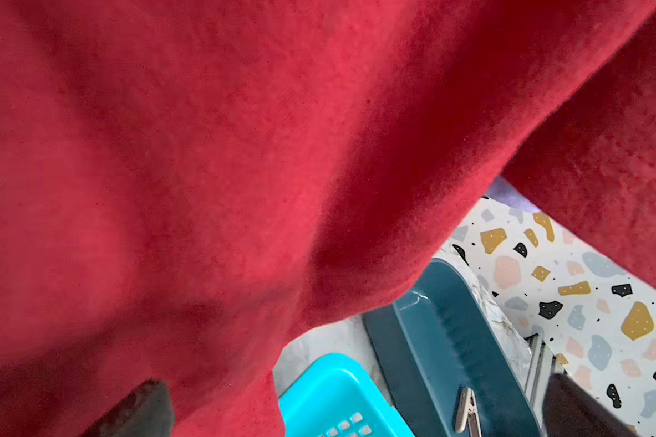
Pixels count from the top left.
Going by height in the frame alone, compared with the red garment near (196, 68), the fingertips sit lower.
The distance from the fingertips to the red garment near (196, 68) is 8.1 cm.
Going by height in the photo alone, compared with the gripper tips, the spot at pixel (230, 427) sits lower.
